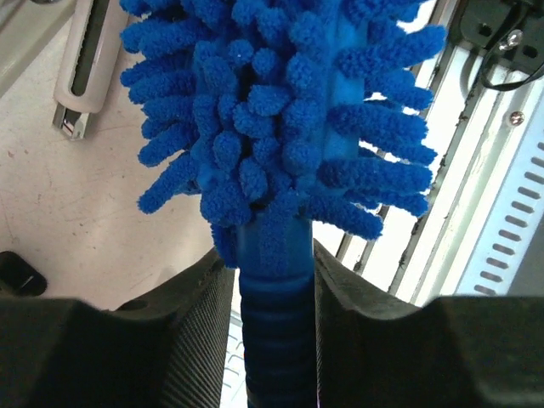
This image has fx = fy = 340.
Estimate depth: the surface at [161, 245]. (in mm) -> 222 mm from the camera.
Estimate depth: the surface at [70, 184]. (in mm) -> 212 mm from the camera.
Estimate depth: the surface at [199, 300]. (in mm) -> 80 mm from the camera.
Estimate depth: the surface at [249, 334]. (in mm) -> 112 mm from the camera.
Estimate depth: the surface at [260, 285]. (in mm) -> 105 mm from the camera.
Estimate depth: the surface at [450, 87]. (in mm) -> 226 mm from the camera.
